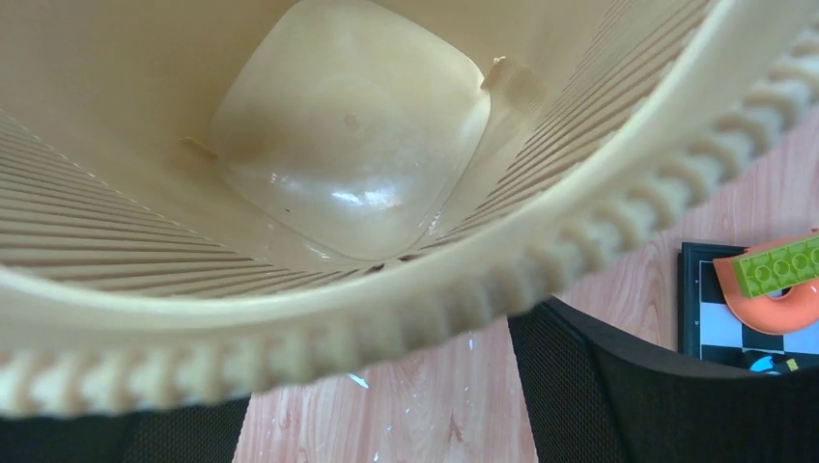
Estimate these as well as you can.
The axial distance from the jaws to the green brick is 112mm.
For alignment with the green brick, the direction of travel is right.
